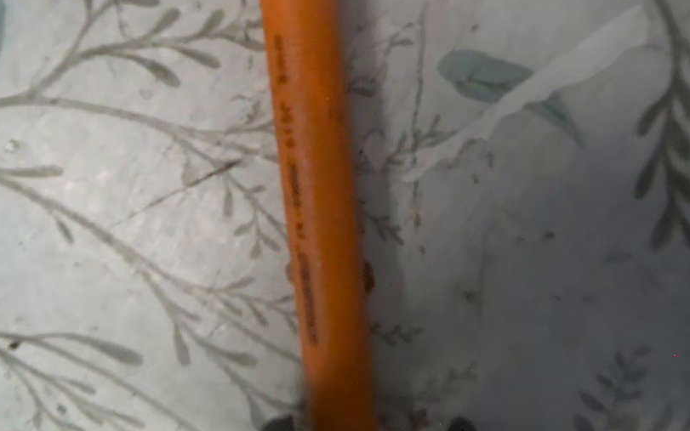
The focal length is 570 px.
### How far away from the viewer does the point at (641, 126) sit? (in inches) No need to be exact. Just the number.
3

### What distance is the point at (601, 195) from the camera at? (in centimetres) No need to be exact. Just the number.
9

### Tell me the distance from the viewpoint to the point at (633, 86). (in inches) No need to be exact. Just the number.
3

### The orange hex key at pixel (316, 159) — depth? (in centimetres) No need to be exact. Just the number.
8

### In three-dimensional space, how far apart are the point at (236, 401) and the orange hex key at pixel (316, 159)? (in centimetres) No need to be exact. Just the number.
5

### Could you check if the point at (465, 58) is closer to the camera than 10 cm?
yes

